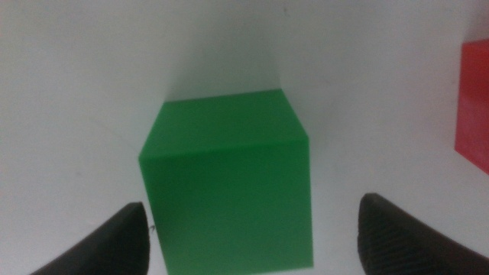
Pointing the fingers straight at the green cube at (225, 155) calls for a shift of 0.4 inches to the left and 1.2 inches up.
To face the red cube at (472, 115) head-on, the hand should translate 3.6 inches to the right and 1.1 inches up.
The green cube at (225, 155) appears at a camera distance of 3.9 inches.
